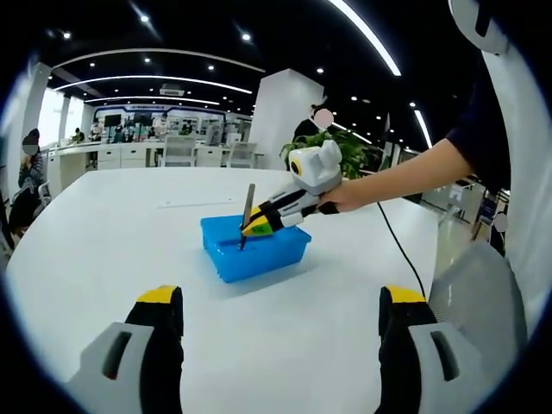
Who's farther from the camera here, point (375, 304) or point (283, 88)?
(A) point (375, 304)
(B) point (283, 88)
(B)

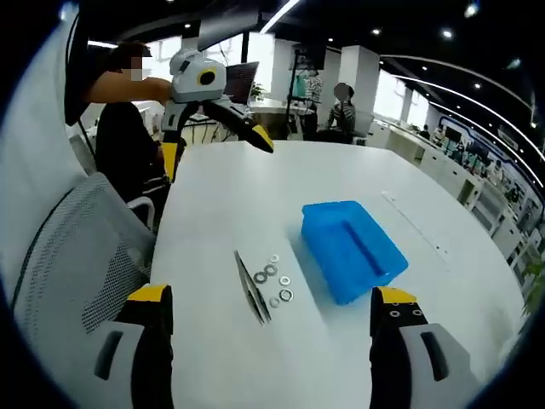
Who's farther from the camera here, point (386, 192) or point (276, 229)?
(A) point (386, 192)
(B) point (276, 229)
(A)

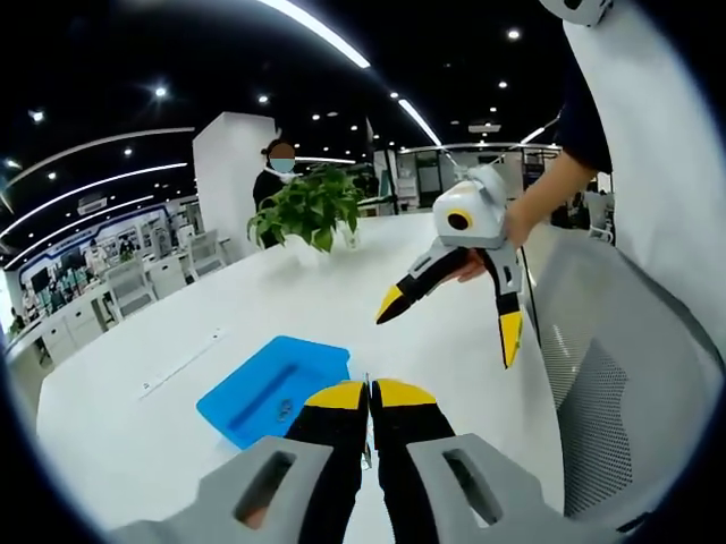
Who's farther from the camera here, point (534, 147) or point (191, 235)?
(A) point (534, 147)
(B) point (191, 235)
(A)

